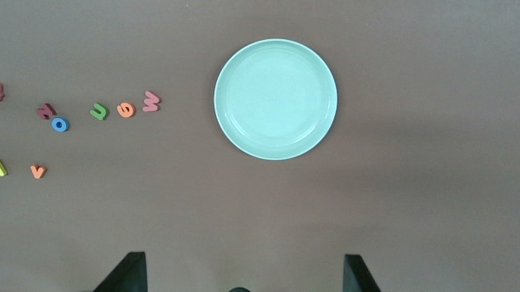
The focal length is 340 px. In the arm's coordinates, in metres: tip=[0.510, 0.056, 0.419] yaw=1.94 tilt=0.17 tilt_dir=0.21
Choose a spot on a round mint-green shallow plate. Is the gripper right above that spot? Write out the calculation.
Round mint-green shallow plate: at (274, 90)
Going straight down, the gripper lands at: (267, 104)
Offset right in the picture: about 0.011 m
Offset up in the picture: about 0.024 m
Picture right, in the arm's axes = (cos(yaw), sin(yaw)) = (cos(1.94), sin(1.94)) = (-0.361, 0.933)
Picture up, in the arm's axes = (-sin(yaw), cos(yaw)) = (-0.933, -0.361)
Move = offset right * picture right + offset up * picture up = 0.011 * (-0.361, 0.933) + 0.024 * (-0.933, -0.361) = (-0.026, 0.002) m
Goal = tip + move = (0.510, 0.056) + (-0.026, 0.002) = (0.484, 0.058) m
Distance to move = sqrt((-0.026)^2 + 0.002^2) = 0.026 m
Lined up (within 0.02 m)? 0.026 >= 0.02, so no
